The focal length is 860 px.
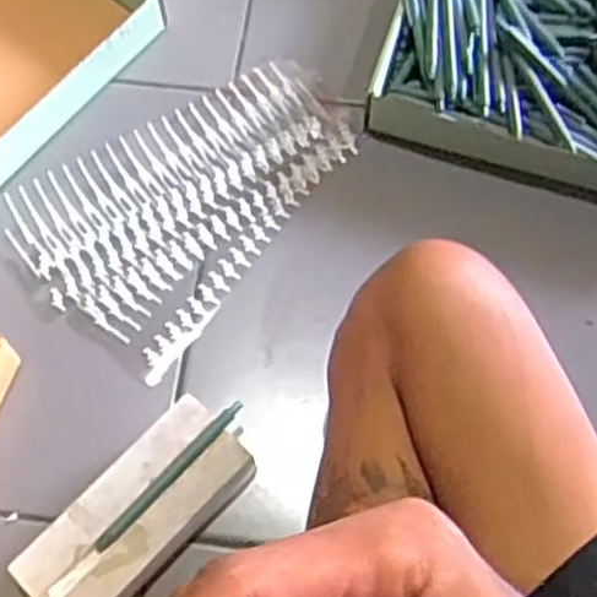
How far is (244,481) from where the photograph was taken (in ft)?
2.07

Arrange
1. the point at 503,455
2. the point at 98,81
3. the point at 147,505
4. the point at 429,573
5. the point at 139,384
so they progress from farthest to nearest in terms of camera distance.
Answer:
the point at 98,81, the point at 139,384, the point at 147,505, the point at 503,455, the point at 429,573

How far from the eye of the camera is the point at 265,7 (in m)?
0.83

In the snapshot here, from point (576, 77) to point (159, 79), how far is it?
0.37 meters

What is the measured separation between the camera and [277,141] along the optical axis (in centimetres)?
76.8

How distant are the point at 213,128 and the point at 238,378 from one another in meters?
0.24

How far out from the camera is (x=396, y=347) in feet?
1.77

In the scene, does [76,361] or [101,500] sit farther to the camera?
[76,361]

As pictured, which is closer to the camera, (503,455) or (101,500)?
(503,455)

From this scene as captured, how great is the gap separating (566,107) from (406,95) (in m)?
0.14

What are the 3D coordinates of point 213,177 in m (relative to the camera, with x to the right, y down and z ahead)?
(-0.075, -0.107, 0.757)

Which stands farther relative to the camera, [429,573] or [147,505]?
[147,505]

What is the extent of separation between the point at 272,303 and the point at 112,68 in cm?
26.5

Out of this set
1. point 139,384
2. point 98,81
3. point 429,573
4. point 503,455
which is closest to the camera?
point 429,573

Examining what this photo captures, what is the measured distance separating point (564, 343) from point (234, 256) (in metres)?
0.29

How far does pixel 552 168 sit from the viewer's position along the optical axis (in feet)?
2.39

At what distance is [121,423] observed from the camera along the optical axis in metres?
0.69

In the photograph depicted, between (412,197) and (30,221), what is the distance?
334 mm

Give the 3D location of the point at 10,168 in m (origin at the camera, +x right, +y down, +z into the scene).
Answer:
(-0.255, -0.115, 0.753)

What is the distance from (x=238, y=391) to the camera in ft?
2.25

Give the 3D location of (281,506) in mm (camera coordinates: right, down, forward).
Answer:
(-13, 159, 650)

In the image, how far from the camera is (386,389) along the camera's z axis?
0.54 m

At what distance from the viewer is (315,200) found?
0.75 metres
